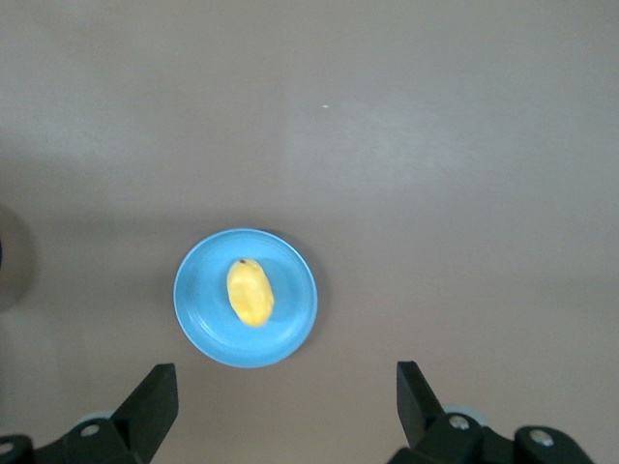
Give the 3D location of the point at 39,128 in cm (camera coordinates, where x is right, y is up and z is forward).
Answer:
(-37.3, 14.4, 50.6)

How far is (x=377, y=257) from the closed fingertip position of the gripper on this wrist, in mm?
372

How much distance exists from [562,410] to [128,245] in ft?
2.21

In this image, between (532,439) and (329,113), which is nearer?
(532,439)

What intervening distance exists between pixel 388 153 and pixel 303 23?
200mm

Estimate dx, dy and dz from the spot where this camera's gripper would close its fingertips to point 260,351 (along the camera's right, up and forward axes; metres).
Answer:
(-0.061, -0.107, 0.364)

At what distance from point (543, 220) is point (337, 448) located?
17.48 inches

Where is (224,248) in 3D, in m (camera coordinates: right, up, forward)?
(-0.119, -0.021, 0.513)

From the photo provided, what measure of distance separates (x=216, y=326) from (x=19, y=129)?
381mm

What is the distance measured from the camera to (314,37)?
1.583ft

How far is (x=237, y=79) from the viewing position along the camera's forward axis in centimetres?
49.2

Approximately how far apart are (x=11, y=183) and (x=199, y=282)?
298 millimetres

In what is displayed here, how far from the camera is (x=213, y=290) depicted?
0.52m

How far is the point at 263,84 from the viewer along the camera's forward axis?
492 mm

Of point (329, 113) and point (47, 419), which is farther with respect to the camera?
point (47, 419)

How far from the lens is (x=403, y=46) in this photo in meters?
0.48

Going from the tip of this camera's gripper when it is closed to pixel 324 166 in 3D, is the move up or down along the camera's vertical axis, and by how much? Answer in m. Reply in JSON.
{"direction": "up", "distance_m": 0.150}

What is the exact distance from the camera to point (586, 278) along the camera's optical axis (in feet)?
1.70

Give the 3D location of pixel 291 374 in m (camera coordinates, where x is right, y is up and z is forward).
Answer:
(-0.030, -0.207, 0.547)

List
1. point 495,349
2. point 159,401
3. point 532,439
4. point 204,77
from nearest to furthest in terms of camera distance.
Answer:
point 532,439, point 159,401, point 204,77, point 495,349

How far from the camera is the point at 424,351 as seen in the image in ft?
1.76

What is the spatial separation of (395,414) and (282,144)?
423 millimetres

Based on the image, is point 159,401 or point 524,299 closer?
point 159,401

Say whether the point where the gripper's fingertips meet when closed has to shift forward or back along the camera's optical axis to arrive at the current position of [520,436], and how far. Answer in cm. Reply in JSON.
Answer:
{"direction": "back", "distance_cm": 6.6}

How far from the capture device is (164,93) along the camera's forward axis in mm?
496

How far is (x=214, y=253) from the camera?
51.3 cm

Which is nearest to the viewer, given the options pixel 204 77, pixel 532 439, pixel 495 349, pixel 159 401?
pixel 532 439
